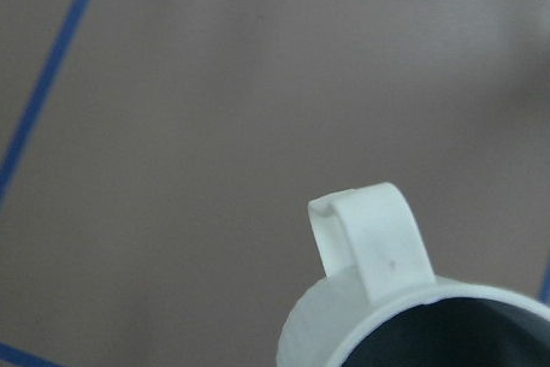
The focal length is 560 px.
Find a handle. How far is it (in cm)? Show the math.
Location: (366, 230)
Edge pixels: (352, 190), (386, 294)
Apparent size = sqrt((386 - 352)^2 + (294 - 190)^2) = 109 px
Physical size: about 3.0 cm
Distance from the camera = focal length * physical size / apparent size = 560 * 3.0 / 109 = 15.4 cm
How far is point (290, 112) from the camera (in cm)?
41.0
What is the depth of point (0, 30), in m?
0.384
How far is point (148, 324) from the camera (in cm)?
38.6
